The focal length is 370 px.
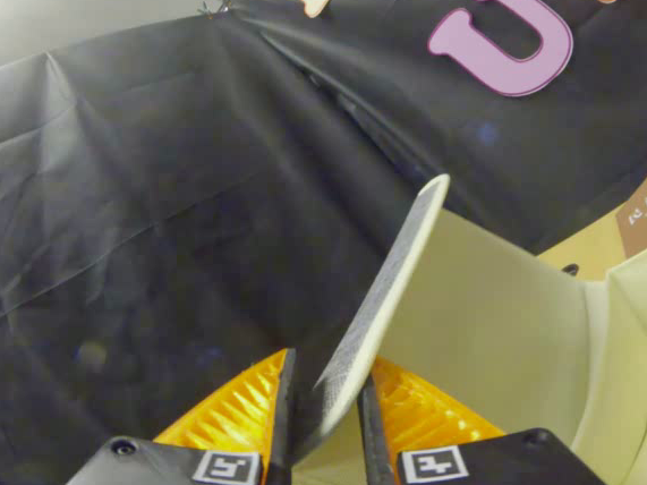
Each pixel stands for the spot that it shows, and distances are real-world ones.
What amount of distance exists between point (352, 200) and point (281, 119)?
1.018ft

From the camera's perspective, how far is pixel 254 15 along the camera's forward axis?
1.058 meters

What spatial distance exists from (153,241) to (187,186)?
0.159 metres

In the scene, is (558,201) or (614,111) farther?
(558,201)

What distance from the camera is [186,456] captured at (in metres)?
0.069

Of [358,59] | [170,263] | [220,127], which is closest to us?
[170,263]

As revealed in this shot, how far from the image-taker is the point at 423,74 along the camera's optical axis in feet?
2.851

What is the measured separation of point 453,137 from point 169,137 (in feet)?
2.347

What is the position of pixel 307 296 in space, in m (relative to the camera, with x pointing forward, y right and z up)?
(0.680, -0.029, -0.115)

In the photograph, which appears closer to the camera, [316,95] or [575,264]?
[575,264]

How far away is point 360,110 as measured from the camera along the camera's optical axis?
1.001 meters

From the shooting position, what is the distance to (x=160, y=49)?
2.862 ft

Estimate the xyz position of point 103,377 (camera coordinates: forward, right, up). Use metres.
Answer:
(0.448, -0.322, -0.239)

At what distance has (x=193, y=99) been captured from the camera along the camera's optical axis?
0.827 meters

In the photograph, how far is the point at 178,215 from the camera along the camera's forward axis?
65.8cm

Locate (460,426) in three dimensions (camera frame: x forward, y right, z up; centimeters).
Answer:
(8.9, 3.8, -6.1)

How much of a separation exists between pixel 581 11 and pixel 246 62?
3.099 feet

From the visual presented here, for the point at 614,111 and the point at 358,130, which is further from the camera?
the point at 358,130

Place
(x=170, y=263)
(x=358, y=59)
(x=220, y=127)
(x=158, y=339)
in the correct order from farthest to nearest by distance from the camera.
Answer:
(x=358, y=59)
(x=220, y=127)
(x=170, y=263)
(x=158, y=339)

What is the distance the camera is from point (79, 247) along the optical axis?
0.548 meters

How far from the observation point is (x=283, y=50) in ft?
3.408

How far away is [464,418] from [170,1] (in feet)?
5.055
